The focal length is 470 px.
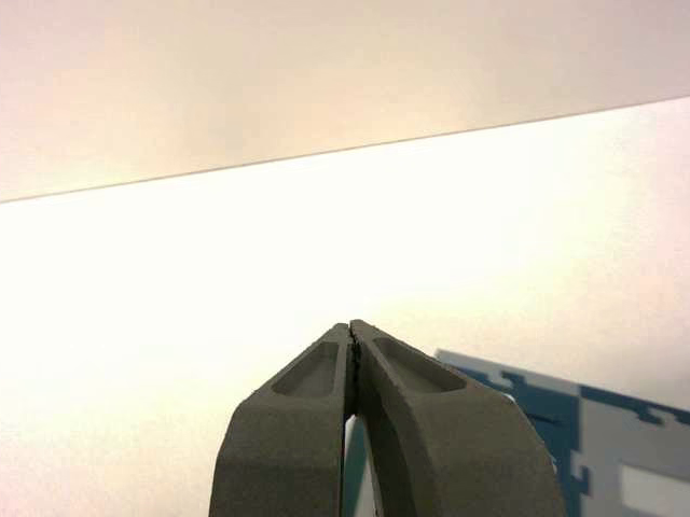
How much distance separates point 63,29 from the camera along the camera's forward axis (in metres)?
0.37

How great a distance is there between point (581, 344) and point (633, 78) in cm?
36.0

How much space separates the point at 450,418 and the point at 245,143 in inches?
19.17

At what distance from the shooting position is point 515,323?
458 mm

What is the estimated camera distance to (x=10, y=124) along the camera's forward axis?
428 mm

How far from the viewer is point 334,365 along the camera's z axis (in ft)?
0.34

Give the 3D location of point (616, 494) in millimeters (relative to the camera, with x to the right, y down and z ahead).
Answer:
(168, 147, 297)

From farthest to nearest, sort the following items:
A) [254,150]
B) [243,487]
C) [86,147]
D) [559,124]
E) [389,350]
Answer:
[559,124] → [254,150] → [86,147] → [389,350] → [243,487]

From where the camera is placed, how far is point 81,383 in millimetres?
404

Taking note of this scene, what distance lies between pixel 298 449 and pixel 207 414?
36.0 cm

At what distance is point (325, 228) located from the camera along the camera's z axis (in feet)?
1.67

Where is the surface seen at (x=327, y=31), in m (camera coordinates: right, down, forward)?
(-0.017, -0.213, 0.437)

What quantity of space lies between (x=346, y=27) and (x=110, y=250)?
32.9 centimetres

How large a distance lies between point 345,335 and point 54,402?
38.5 centimetres

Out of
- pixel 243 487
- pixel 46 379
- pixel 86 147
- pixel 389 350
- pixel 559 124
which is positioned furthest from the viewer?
pixel 559 124

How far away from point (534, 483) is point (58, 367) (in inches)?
17.82

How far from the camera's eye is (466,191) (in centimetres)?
54.7

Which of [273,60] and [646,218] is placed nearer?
[273,60]

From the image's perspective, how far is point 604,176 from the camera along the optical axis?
0.57 meters

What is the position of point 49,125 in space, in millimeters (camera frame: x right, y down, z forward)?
(-290, -131, 440)

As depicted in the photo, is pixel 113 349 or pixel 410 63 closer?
pixel 113 349

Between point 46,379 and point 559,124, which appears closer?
point 46,379

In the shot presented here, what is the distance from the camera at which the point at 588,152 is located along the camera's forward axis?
1.936 feet
